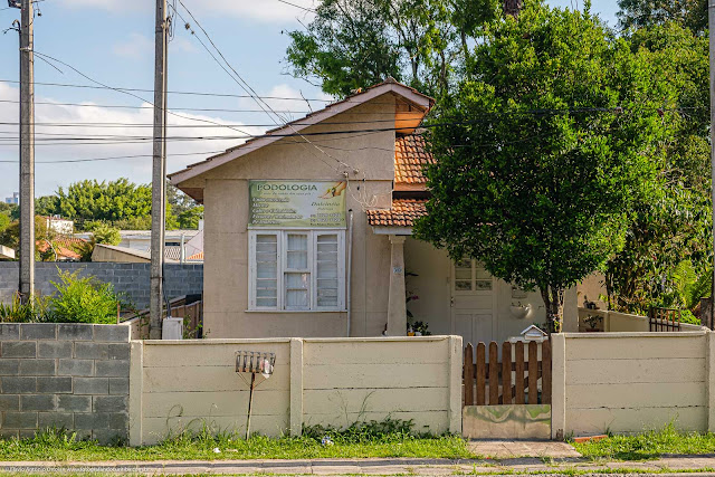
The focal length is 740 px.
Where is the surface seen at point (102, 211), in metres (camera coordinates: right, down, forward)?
(-23.58, -2.48, 68.25)

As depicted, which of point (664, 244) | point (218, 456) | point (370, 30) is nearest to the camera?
point (218, 456)

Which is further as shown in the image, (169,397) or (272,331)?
(272,331)

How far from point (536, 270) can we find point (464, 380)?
3.00 m

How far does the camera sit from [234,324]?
46.9ft

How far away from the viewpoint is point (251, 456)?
8.28 meters

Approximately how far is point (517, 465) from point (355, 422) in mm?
1949

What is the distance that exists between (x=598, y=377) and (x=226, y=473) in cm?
462

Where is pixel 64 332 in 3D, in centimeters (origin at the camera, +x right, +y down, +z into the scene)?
(-344, 110, 866)

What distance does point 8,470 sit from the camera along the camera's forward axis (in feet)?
25.4

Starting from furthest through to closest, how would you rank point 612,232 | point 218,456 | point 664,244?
point 664,244 > point 612,232 > point 218,456

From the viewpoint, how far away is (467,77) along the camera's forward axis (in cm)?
1301

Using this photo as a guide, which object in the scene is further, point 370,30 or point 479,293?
point 370,30

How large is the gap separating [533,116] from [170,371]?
6682 millimetres

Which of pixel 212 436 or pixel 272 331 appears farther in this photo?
pixel 272 331

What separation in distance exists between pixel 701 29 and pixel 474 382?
20.5 m

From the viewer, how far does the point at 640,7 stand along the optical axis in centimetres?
2772

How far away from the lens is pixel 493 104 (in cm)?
1174

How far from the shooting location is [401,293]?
45.7 feet

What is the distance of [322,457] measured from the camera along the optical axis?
27.0ft

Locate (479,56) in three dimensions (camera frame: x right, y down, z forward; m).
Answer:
(2.03, -3.02, 12.27)

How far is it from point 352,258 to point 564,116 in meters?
5.10

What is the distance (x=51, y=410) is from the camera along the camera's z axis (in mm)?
8648
